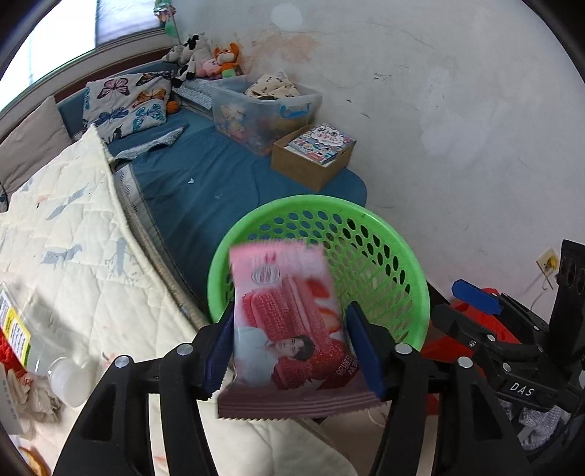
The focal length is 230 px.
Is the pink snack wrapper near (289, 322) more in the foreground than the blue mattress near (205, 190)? Yes.
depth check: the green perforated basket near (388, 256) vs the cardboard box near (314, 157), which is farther The cardboard box.
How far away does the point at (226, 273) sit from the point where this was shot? 245 mm.
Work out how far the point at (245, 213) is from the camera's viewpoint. 645 mm.
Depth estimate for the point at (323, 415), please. 79 mm.
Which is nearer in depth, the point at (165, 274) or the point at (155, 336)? The point at (155, 336).
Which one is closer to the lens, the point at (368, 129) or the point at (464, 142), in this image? The point at (464, 142).
